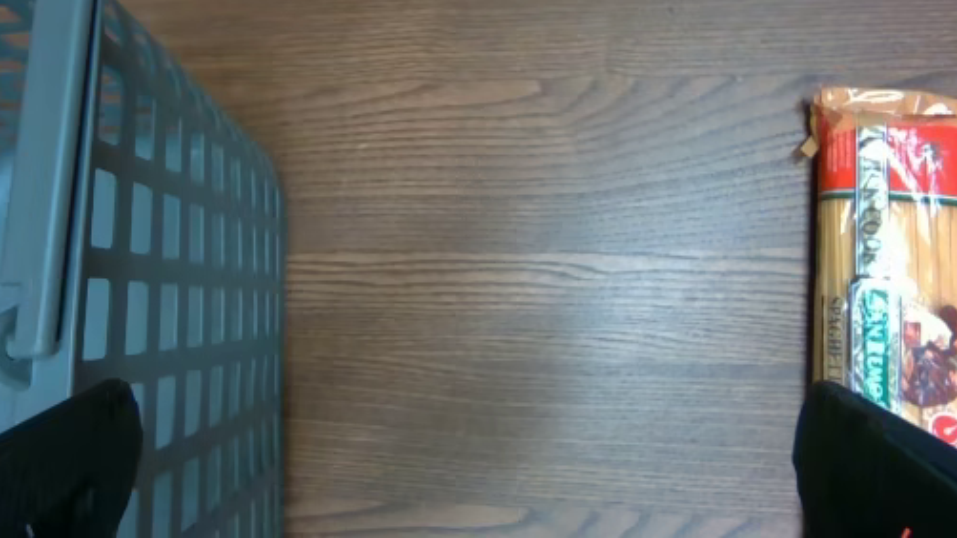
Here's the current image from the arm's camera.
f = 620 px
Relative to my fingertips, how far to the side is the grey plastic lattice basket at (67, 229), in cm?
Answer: 10.2cm left
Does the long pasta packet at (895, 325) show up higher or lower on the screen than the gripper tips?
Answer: higher
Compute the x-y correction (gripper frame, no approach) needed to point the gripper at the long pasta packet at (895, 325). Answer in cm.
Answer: 25.4cm right, then 15.1cm down
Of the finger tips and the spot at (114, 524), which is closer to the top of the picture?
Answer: the finger tips
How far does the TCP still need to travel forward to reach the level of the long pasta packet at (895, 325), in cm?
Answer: 21.7cm
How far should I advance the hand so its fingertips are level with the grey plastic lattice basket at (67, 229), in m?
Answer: 0.071m
